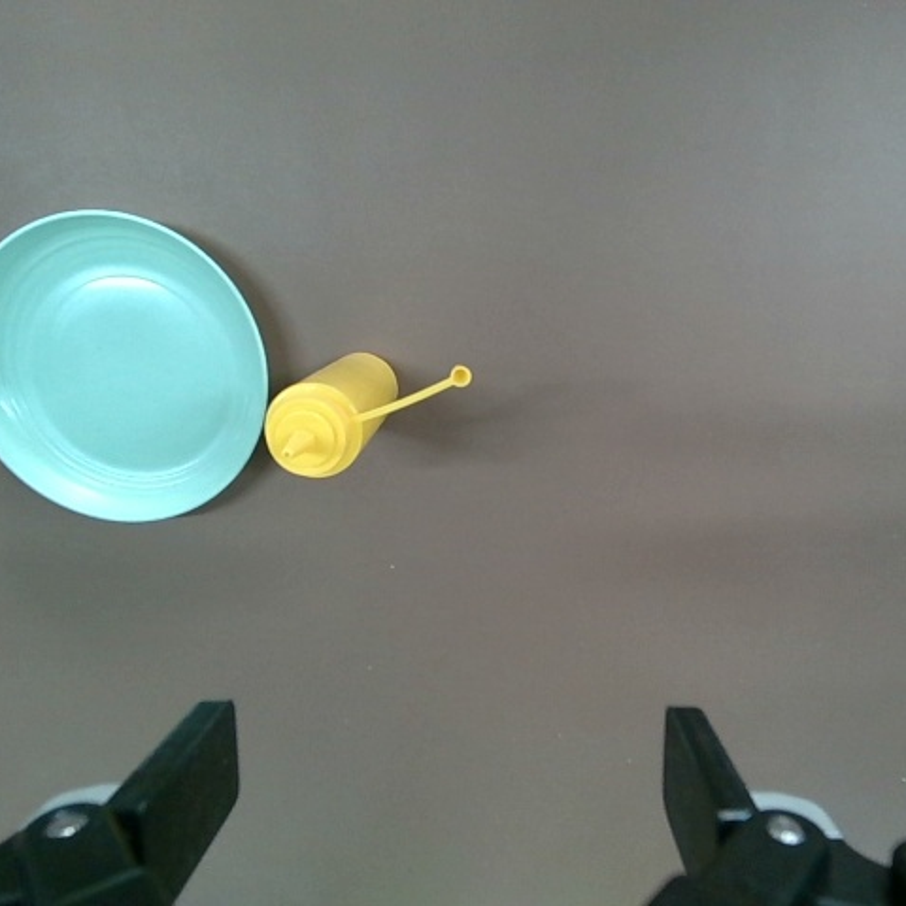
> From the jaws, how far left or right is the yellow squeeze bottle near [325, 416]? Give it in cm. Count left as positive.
7.2
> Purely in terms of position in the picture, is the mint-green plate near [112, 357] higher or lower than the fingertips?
higher
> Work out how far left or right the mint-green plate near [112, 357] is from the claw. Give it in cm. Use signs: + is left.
24.5
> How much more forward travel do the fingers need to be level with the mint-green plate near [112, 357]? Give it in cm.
33.0
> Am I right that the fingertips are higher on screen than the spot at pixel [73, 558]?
no
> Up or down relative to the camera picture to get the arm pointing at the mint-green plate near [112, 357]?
up
